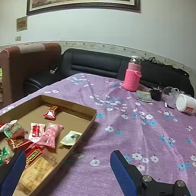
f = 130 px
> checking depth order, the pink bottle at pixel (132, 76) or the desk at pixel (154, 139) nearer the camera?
The desk.
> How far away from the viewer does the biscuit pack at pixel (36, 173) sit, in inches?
6.8 inches.
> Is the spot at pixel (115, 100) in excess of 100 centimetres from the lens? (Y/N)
N.
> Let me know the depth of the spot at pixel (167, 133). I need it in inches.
15.1 inches.
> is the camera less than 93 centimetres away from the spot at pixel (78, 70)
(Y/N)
N.
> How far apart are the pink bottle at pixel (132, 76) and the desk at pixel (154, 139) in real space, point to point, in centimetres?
38.2 centimetres.
